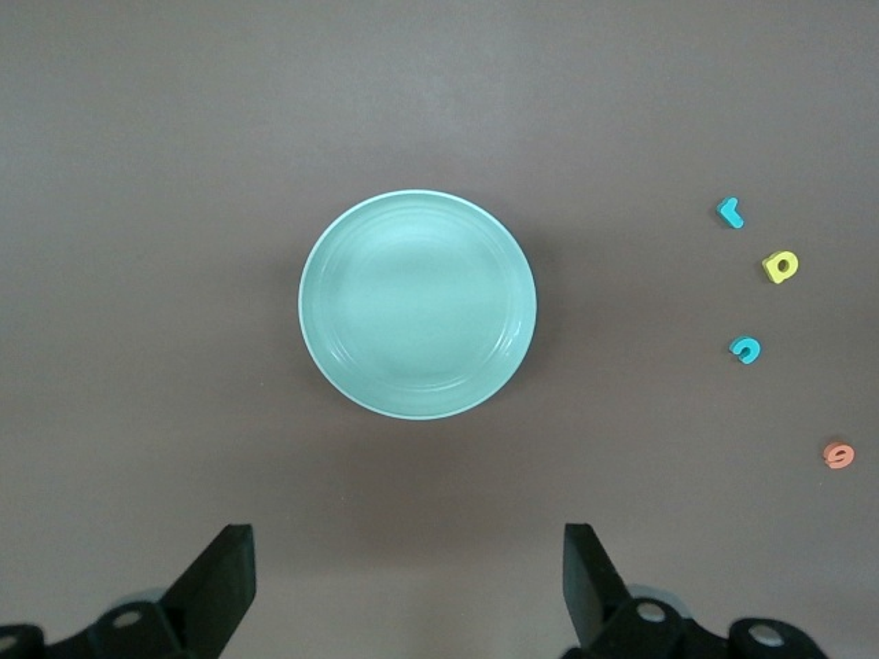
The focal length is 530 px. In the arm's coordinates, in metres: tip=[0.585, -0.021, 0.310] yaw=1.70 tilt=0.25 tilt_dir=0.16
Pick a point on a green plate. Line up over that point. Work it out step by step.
Green plate: pixel (419, 298)
Where the gripper would land: (428, 289)
Gap right in the image ≈ -0.008 m
Gap up in the image ≈ -0.008 m
Image right, in the arm's axes = (cos(yaw), sin(yaw)) = (cos(1.70), sin(1.70)) = (-0.129, 0.992)
Image up, in the arm's axes = (-sin(yaw), cos(yaw)) = (-0.992, -0.129)
Move = gap right · image right + gap up · image up = -0.008 · (-0.129, 0.992) + (-0.008) · (-0.992, -0.129) = (0.009, -0.007) m
Goal = tip + move = (0.585, -0.021) + (0.009, -0.007) = (0.594, -0.028) m
Distance to move = √(0.009² + (-0.007)²) = 0.011 m
Lined up before moving (within 0.02 m)? 0.011 < 0.02, so yes
